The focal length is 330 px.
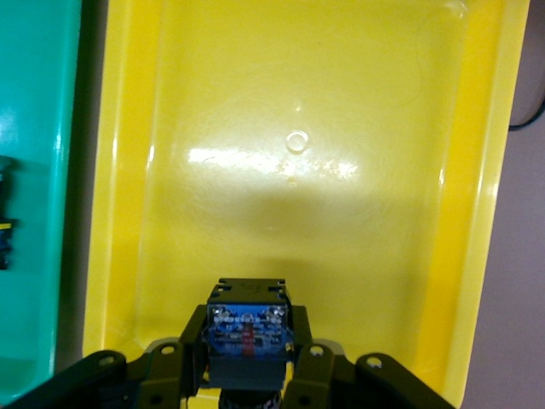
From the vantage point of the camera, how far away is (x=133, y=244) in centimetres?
24.2

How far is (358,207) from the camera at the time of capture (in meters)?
0.244

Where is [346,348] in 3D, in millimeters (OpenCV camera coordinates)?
(55, 110, 252)

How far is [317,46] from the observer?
23.7 cm

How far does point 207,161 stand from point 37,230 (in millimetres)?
143

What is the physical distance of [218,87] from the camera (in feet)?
0.790

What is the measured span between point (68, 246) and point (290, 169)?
0.179 metres

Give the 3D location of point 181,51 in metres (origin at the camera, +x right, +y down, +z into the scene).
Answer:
(-0.068, -0.113, 0.240)

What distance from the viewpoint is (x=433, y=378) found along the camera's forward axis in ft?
0.774

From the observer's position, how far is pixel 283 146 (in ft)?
0.795

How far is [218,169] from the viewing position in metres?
0.245

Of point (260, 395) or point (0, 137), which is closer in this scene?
point (260, 395)

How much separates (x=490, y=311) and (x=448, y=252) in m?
0.063

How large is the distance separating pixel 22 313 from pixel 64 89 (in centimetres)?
17.5

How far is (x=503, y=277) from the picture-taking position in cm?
24.6

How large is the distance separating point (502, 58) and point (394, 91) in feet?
0.217

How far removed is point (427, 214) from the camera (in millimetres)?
243

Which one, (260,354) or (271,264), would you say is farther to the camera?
(271,264)

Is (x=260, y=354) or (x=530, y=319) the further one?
(x=530, y=319)

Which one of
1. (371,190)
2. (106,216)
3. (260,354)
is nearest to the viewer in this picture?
(260,354)

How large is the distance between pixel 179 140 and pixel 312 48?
11.8 centimetres

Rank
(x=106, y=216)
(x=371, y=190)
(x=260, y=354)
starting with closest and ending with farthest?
(x=260, y=354)
(x=106, y=216)
(x=371, y=190)

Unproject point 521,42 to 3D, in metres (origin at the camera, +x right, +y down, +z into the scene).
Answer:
(0.154, -0.102, 0.204)
